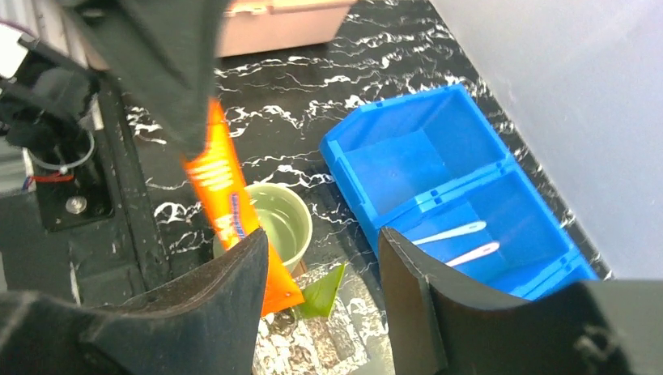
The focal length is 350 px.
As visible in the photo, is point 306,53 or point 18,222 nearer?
point 18,222

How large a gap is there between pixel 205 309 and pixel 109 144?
47.2 cm

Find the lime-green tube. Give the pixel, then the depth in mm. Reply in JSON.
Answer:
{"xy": [325, 289], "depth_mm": 304}

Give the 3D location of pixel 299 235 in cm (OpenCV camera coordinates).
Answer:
(-3.5, 5.3, 39.1)

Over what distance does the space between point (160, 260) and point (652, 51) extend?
0.762m

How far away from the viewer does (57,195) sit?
0.402 metres

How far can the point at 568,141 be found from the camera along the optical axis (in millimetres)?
669

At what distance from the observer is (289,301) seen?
0.226 m

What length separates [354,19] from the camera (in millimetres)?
727

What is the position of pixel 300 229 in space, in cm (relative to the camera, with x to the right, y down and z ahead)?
(-3.4, 4.7, 38.9)

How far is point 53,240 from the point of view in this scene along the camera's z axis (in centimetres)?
38.3

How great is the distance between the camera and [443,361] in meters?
0.072

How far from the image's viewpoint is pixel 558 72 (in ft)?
2.150

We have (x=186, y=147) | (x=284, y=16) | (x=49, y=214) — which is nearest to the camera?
(x=186, y=147)

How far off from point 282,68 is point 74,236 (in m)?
0.396

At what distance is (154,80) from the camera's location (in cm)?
16.1

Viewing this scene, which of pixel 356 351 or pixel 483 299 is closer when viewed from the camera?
pixel 483 299

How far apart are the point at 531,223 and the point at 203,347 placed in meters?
0.553
